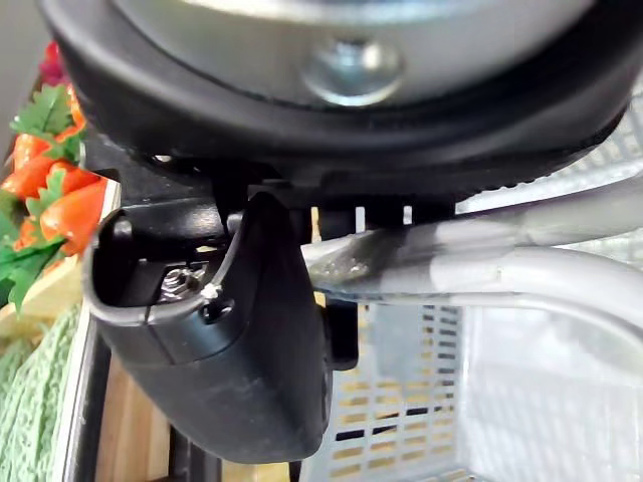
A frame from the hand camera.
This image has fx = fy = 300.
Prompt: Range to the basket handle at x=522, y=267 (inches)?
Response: 2.6 in

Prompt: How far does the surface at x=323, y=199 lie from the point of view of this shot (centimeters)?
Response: 8.1 cm

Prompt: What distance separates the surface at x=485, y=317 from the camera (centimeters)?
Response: 27.1 cm

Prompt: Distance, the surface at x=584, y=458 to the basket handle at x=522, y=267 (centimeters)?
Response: 27.0 cm

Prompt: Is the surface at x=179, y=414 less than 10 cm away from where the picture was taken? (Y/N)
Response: Y

